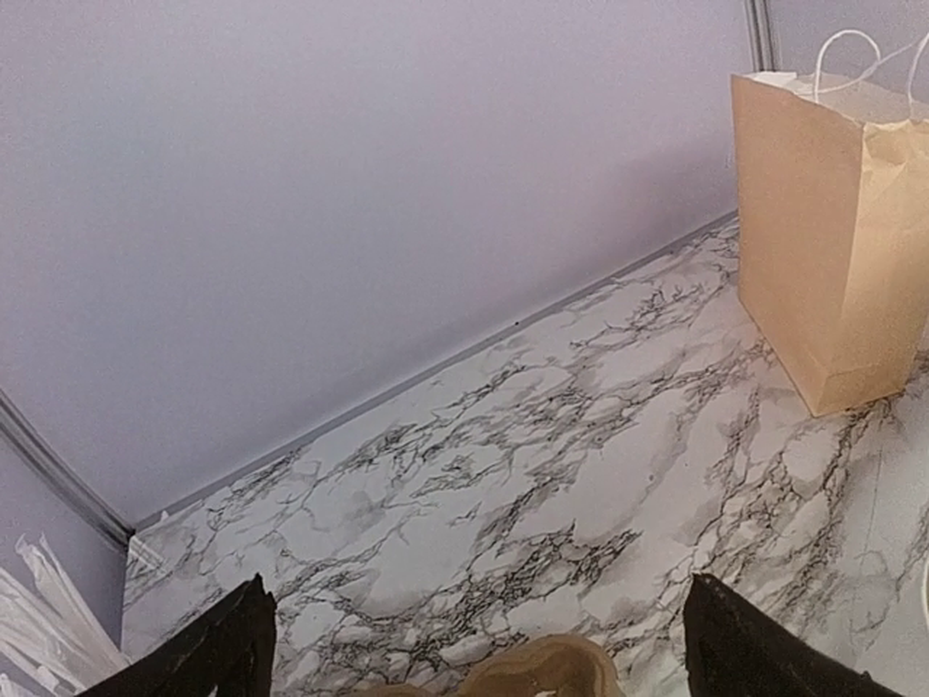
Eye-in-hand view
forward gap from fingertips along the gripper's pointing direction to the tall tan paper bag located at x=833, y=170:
24.2 centimeters
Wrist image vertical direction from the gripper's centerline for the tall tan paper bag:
up
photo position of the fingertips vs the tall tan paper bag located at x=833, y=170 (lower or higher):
lower
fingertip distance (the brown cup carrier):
23.9 centimeters
